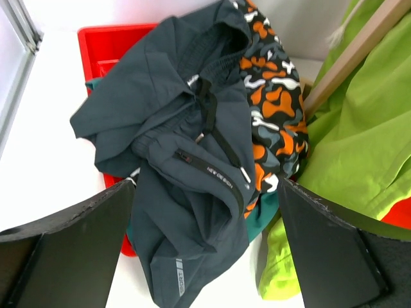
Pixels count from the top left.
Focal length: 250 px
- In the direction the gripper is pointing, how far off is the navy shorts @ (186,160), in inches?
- roughly 3.9 in
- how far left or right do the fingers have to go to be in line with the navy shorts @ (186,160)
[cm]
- 2.0 cm left
